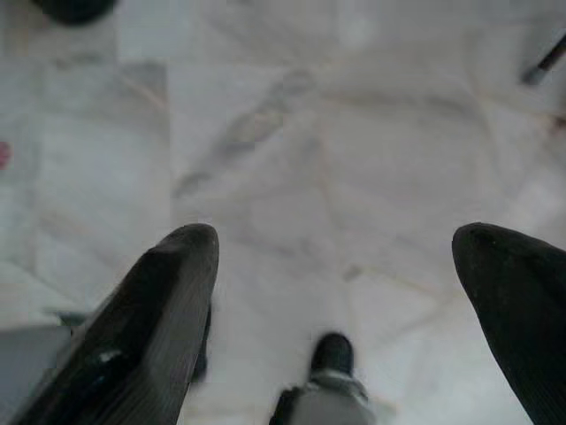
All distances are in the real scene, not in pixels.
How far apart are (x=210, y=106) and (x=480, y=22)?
2.234 ft

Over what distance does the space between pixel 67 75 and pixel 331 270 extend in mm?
805

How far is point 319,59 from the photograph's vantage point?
0.826 metres

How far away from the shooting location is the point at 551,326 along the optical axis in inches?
2.52

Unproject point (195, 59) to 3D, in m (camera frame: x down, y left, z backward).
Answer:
(-0.350, 0.204, -0.853)

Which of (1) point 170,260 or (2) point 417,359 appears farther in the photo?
(2) point 417,359

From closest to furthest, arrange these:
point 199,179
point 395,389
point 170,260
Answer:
point 170,260
point 395,389
point 199,179

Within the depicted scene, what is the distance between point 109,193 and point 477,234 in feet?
2.846

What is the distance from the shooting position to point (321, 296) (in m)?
0.650

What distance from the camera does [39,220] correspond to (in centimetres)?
85.1

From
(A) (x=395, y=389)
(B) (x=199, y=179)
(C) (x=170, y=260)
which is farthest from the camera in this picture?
(B) (x=199, y=179)

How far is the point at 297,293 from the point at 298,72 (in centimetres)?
49.4

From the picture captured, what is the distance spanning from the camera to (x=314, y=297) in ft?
2.138

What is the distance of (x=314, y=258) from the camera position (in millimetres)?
666

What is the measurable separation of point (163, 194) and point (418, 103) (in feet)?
2.020

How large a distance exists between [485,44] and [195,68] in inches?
27.48

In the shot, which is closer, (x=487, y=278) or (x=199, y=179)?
(x=487, y=278)

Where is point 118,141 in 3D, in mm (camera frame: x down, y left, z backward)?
(-154, 385, -846)

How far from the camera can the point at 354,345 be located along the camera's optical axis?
62.5 cm

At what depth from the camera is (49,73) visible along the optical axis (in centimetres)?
90.7

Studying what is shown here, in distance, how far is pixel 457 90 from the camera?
82.8 cm

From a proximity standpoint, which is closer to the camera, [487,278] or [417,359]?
[487,278]

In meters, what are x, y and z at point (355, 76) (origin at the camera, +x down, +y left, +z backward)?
(-0.299, -0.173, -0.821)
